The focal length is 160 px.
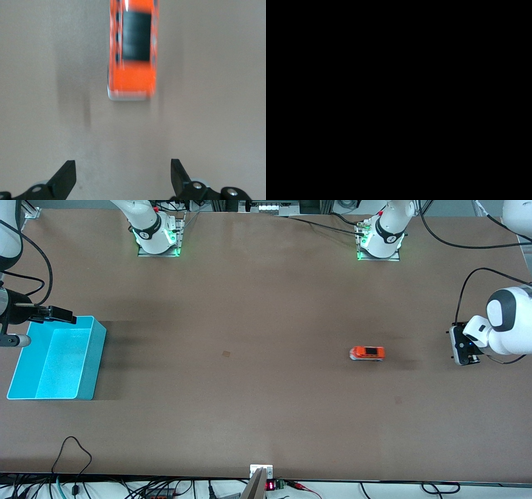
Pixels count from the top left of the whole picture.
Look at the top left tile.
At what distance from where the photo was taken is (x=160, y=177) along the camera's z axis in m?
0.23

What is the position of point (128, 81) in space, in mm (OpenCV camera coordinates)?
(-6, -20, 160)

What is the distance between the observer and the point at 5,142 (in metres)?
0.18

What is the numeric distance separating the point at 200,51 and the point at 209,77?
3.8 cm

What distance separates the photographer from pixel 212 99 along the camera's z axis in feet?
0.75

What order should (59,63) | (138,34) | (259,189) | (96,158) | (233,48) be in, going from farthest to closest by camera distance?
(259,189), (233,48), (96,158), (59,63), (138,34)

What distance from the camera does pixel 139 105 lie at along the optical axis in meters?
0.21

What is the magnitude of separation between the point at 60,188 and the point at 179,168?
0.304 feet

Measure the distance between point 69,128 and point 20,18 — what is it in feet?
0.43

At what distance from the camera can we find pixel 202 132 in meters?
0.23

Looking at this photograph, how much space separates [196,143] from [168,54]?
13.2 centimetres

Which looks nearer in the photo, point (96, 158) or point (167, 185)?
point (96, 158)

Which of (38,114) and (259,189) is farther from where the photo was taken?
(259,189)

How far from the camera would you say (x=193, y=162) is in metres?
0.23

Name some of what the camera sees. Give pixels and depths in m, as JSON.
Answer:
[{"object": "bus", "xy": [133, 50], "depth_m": 0.156}]

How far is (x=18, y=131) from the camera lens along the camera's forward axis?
18.2 cm

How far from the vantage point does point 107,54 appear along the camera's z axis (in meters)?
0.19

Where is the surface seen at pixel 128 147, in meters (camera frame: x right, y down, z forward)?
(-0.007, 0.060, 0.211)
